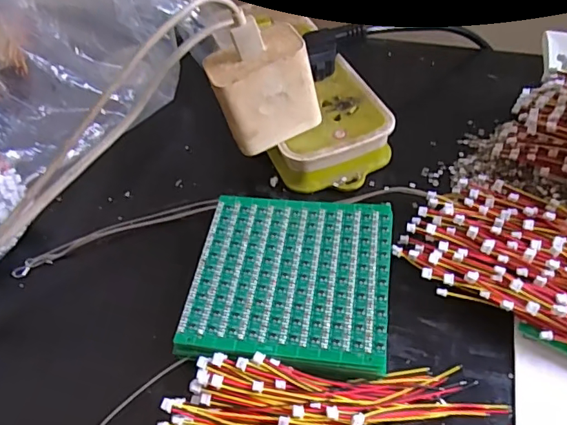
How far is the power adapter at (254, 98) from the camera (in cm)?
28.2
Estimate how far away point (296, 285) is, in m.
0.253
